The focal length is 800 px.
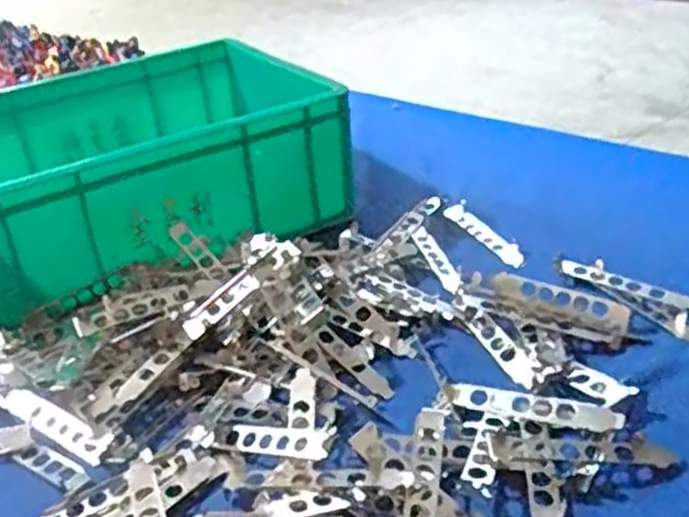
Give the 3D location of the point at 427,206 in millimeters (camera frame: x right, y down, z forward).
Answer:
(88, -56, 857)

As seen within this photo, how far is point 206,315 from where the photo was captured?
65.5 cm

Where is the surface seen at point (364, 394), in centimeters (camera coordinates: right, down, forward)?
(1.5, 10.2, 60.3)

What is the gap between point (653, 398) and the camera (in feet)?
1.855

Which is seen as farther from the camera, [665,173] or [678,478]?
[665,173]

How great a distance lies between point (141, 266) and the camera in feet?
2.406

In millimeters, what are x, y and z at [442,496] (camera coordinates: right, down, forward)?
(60, 146, 493)

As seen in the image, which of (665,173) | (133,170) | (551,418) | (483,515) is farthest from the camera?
(665,173)

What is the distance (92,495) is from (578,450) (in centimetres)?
32.1

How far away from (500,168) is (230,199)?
328 mm

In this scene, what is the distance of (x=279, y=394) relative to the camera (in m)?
0.593

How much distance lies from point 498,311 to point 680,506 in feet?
0.717

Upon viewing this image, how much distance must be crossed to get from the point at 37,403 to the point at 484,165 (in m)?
0.563

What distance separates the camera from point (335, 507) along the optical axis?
1.609 feet

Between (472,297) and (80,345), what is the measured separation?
0.323 meters

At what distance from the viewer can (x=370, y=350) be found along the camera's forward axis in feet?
2.121

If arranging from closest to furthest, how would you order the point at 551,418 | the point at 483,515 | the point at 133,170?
the point at 483,515 < the point at 551,418 < the point at 133,170

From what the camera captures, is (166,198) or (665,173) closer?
(166,198)

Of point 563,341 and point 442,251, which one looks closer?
point 563,341

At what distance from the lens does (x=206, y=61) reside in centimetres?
102.2

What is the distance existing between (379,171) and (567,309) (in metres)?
0.388

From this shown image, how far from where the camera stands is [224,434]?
57.6cm

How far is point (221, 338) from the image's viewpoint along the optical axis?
2.132 feet
